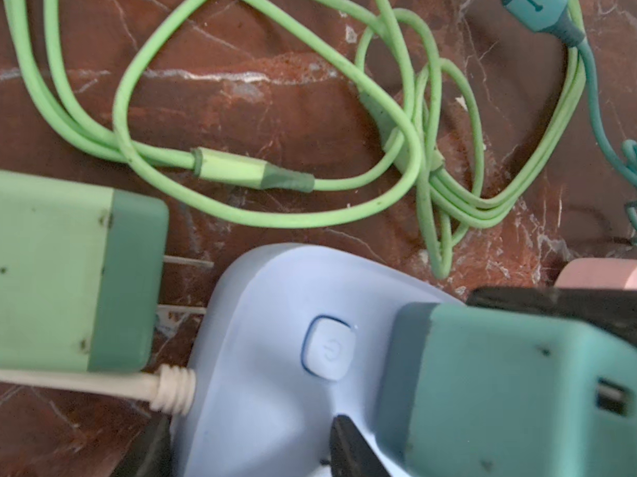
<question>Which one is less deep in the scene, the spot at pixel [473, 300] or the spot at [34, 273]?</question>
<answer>spot at [34, 273]</answer>
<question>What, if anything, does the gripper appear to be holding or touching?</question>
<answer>Its dark fingertips are at the pale blue object with the power button, but it isn't clear whether they are gripping it.</answer>
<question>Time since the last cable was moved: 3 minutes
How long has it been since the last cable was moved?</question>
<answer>It has been 3 minutes since the last cable was moved.</answer>
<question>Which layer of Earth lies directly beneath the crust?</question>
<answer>The mantle lies directly beneath Earth's crust.</answer>
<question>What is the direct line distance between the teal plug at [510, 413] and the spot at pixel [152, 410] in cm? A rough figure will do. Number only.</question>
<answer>9</answer>
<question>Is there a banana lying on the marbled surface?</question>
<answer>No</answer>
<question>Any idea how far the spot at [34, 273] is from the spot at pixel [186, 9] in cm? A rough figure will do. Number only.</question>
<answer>9</answer>
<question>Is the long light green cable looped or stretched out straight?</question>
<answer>Looped</answer>
